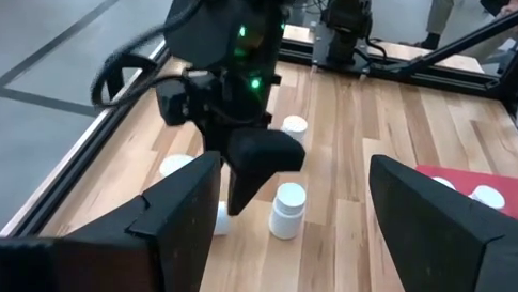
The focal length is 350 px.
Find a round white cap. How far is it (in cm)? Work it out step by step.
Position in the image: (168, 163)
Endpoints: (159, 171), (185, 155)
Size in the image = sqrt((185 - 159)^2 + (171 - 155)^2) = 31 px
True size: about 3.8 cm
Depth = focal length * true size / size in the image = 350 * 3.8 / 31 = 42.9 cm
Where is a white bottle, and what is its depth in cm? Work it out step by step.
Position in the image: (286, 215)
Endpoints: (273, 208), (303, 214)
Size in the image = sqrt((303 - 273)^2 + (214 - 208)^2) = 31 px
True size: about 3.8 cm
Depth = focal length * true size / size in the image = 350 * 3.8 / 31 = 42.9 cm
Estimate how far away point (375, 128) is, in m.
0.64
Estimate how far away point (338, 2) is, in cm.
65.9
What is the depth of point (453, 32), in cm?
269.5
